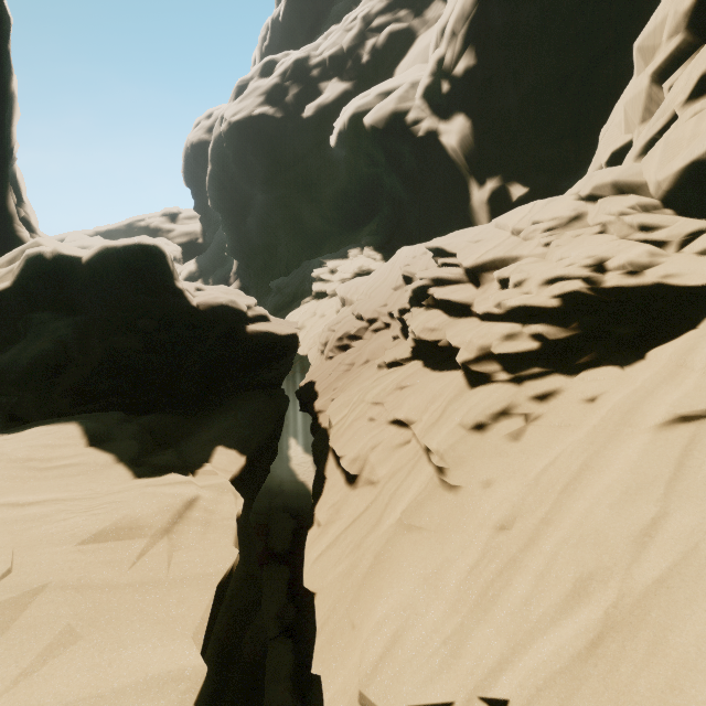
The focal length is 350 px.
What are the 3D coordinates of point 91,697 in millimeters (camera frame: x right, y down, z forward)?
(-2564, 3374, 3455)

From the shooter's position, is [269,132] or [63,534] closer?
[63,534]

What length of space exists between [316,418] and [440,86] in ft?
87.4

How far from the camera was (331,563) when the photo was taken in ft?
24.1

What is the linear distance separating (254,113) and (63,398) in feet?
160

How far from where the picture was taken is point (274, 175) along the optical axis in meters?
45.5

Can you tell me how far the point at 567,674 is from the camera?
374 centimetres

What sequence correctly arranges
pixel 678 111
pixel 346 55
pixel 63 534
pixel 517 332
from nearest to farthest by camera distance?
1. pixel 63 534
2. pixel 517 332
3. pixel 678 111
4. pixel 346 55

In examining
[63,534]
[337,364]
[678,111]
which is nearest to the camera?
[63,534]

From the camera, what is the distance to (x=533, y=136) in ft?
72.7

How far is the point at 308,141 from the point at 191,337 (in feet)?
130

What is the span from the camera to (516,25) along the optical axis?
22156mm

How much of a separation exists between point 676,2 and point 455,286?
28.7 ft

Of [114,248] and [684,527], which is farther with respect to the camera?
[114,248]

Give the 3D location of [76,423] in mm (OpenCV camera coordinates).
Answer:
(-6299, 1597, 8047)

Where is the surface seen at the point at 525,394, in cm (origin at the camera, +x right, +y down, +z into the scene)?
(360, 86, 736)

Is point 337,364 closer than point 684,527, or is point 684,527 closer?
point 684,527

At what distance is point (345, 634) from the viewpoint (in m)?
5.93

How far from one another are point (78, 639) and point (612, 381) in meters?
8.96

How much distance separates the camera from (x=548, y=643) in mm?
4066

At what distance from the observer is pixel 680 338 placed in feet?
22.0

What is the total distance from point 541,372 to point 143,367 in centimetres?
1074

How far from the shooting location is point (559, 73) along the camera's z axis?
70.6ft
